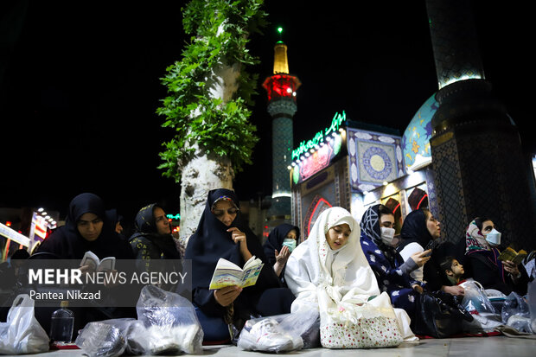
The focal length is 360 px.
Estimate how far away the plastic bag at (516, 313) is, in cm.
305.0
